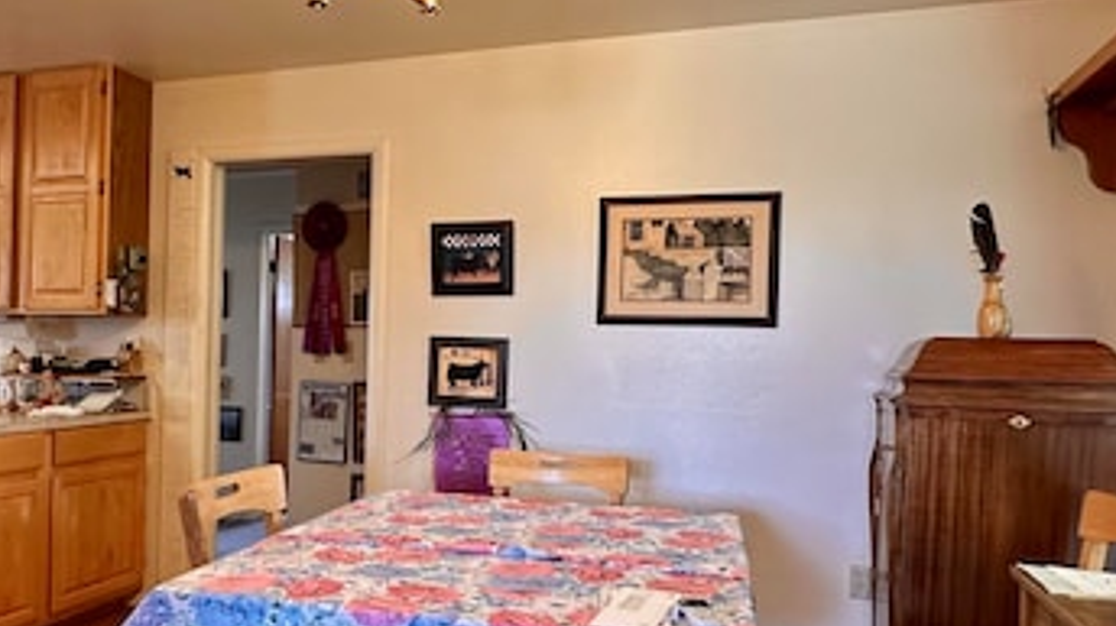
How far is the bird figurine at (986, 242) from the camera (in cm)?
268.0
